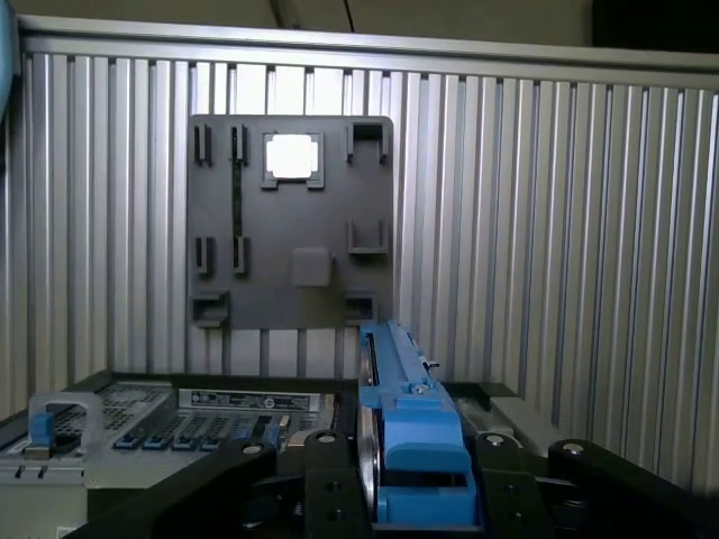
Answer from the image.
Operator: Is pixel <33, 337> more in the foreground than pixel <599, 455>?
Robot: no
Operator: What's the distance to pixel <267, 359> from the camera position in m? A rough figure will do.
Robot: 0.46 m
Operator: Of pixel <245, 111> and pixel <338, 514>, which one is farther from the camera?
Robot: pixel <245, 111>
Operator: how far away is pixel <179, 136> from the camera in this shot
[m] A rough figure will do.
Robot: 0.45 m
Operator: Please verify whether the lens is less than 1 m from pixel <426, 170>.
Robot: yes
